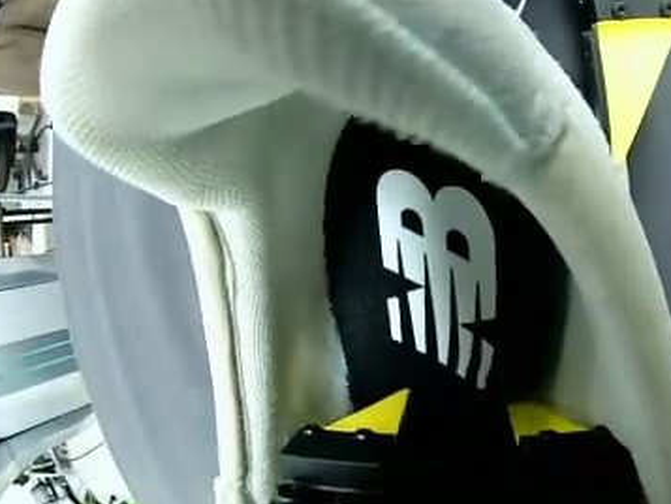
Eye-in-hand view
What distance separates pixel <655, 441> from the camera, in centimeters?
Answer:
4.8
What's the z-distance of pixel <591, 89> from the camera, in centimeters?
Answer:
9.4
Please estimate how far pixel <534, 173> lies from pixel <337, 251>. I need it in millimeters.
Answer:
73
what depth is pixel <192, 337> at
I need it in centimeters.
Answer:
20.8
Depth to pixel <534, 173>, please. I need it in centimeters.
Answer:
5.5
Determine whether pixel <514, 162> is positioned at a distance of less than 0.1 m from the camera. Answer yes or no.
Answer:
Yes
